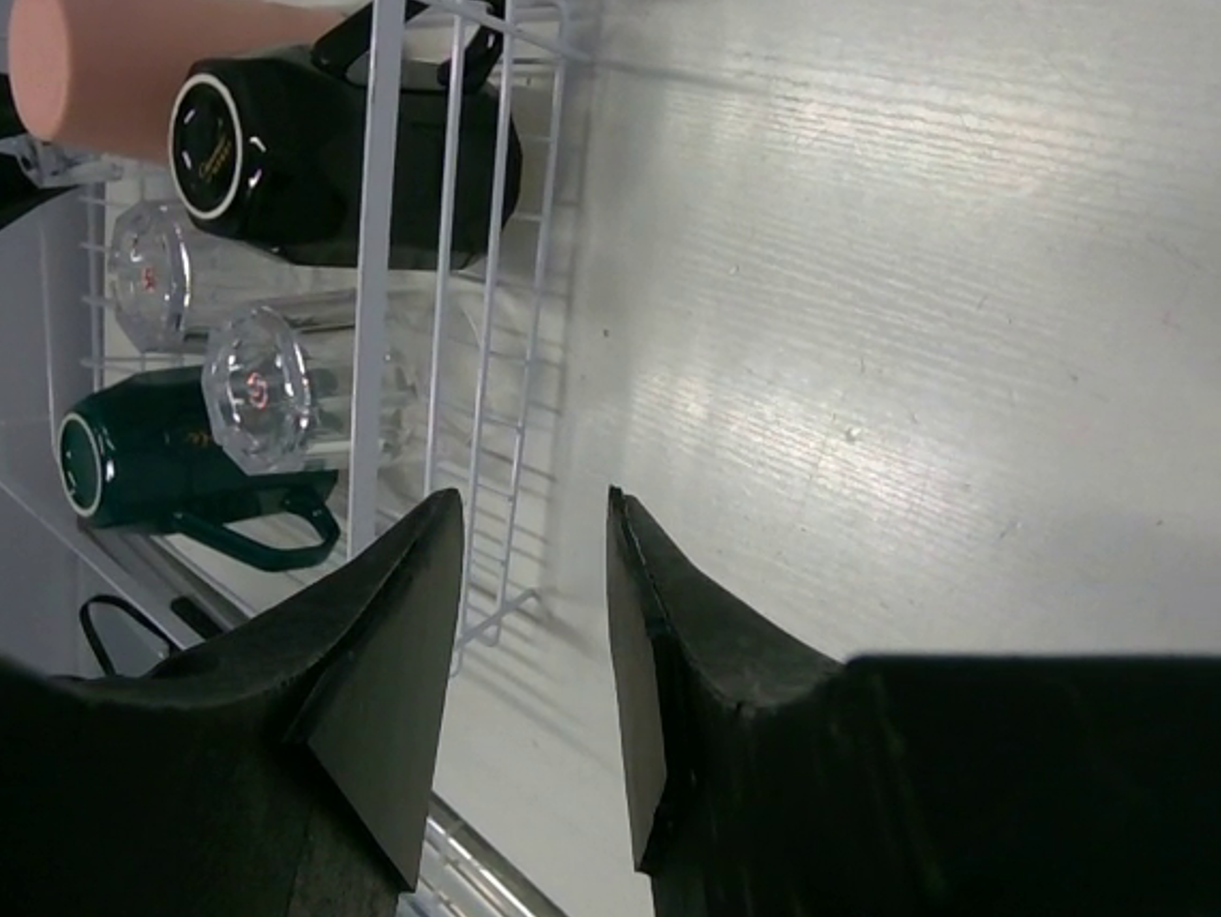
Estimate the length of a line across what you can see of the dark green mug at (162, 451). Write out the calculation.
Real size ≈ 12.5 cm
Edges: (60, 425), (327, 494)
Size in the image = √((327 - 60)² + (494 - 425)²) = 276 px
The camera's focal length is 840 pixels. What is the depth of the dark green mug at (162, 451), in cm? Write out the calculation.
Distance from the camera = focal length · real size / size in the image = 840 · 12.5 / 276 = 38.0 cm
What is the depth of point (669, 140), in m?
0.316
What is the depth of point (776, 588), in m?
0.309
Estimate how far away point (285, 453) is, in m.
0.318
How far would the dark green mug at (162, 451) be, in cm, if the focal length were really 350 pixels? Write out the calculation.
Distance from the camera = focal length · real size / size in the image = 350 · 12.5 / 276 = 15.9 cm
